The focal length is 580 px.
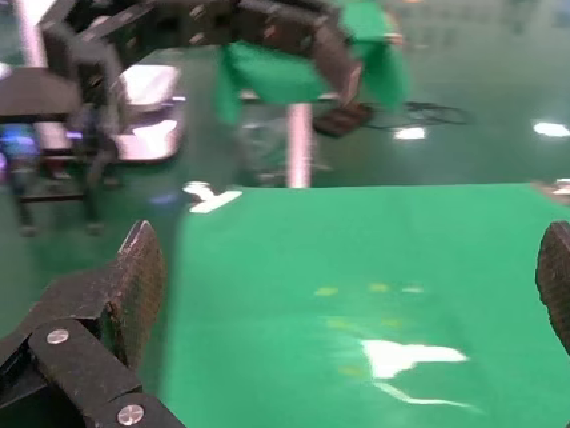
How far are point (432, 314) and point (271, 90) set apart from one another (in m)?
1.224

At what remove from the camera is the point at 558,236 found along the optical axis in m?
0.134

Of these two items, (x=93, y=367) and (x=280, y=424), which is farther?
(x=280, y=424)

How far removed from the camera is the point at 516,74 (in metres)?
3.193

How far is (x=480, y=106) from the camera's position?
289.8 cm

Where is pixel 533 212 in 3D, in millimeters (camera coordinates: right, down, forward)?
(378, -2, 866)

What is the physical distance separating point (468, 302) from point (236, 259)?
12.01 inches

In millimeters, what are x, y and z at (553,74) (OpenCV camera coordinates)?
(1510, -787, 3175)

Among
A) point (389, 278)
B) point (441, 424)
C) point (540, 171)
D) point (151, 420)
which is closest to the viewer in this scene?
point (151, 420)

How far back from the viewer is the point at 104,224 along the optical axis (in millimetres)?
2057

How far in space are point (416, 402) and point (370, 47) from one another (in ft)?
4.365

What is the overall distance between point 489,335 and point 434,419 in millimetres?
140

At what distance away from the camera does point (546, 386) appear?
0.613 metres

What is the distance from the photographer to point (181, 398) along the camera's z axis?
61.1cm

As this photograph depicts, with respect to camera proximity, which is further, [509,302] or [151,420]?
[509,302]

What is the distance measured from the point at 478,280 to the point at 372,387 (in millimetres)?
229

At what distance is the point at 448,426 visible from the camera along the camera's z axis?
57.7 centimetres

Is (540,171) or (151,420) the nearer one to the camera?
(151,420)

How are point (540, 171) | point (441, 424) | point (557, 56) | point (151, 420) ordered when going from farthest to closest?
point (557, 56) > point (540, 171) > point (441, 424) > point (151, 420)

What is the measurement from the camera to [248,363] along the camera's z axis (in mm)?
645

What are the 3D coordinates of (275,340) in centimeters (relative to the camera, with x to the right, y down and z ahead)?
(-1.1, 14.5, 67.0)

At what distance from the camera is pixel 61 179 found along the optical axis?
7.229 ft

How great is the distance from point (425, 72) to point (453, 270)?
105.14 inches
